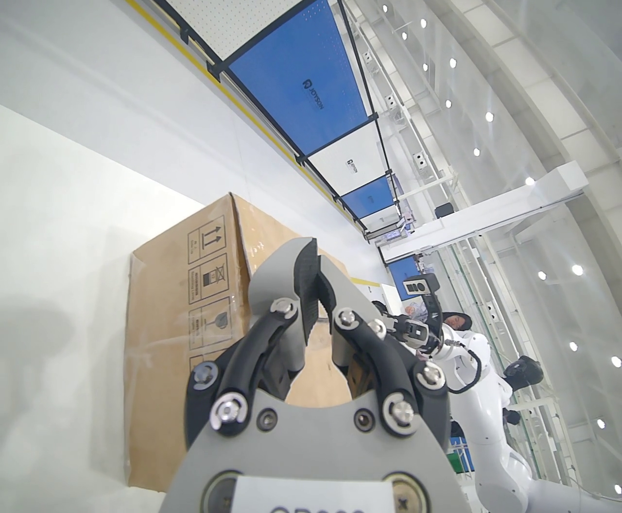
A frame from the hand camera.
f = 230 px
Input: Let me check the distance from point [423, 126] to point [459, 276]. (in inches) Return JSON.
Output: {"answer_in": 195.4}
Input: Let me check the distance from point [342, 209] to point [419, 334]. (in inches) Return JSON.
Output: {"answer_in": 177.1}
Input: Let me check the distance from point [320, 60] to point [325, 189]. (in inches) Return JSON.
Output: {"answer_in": 82.3}
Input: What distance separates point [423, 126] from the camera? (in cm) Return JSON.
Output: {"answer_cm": 741.1}
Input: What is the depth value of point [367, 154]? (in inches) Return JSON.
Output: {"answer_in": 132.8}
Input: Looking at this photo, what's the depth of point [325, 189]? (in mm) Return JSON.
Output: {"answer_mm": 4010}
